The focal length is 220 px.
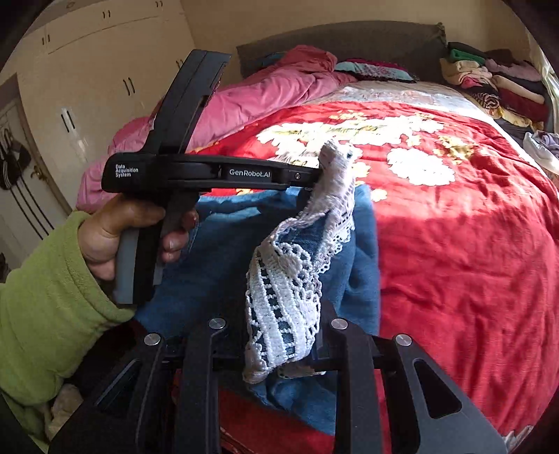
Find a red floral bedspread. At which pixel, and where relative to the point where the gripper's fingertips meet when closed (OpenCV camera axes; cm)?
(453, 244), offset (16.7, -2.3, 2.4)

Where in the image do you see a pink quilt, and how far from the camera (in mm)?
[265,87], 709 mm

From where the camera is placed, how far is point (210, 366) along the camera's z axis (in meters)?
0.056

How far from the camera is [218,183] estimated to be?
0.390 feet

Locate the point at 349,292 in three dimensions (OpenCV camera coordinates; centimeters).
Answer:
(5.2, 4.6, 14.6)

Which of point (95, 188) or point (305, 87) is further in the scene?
point (305, 87)

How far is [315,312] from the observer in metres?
0.085

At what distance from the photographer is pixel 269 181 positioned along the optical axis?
13.0 cm

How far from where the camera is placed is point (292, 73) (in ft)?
2.840

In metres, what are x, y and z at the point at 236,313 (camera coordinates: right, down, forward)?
(-0.018, 0.037, 0.088)

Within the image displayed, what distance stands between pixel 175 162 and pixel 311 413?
0.170 meters

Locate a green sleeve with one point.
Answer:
(52, 297)

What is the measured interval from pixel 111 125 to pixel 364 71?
2.406 metres

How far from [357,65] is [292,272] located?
1.773 metres

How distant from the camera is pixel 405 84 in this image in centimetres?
98.0

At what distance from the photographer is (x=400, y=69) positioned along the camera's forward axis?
1.069m

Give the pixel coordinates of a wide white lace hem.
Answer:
(289, 297)

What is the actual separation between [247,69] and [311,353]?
102.51 inches

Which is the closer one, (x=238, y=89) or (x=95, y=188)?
(x=95, y=188)

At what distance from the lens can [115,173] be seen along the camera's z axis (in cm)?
10.1

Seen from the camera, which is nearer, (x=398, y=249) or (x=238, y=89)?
(x=398, y=249)
